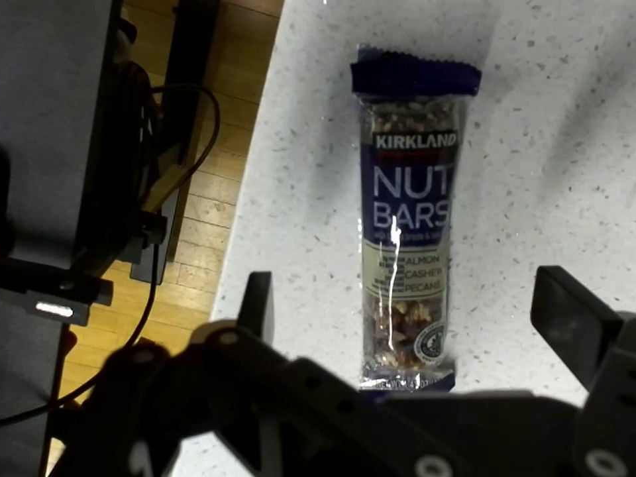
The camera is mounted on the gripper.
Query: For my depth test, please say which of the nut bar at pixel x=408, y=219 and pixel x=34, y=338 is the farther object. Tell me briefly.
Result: Pixel x=34, y=338 is further away.
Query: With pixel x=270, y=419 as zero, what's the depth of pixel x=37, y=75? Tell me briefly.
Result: Roughly 16.4 centimetres farther from the camera.
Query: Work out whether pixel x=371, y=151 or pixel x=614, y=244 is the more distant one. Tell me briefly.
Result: Pixel x=614, y=244, I'd say.
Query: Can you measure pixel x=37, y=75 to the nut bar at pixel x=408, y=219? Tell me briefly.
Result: Estimated: 21.5 centimetres.
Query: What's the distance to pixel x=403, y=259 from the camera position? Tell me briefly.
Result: 19.3 centimetres.
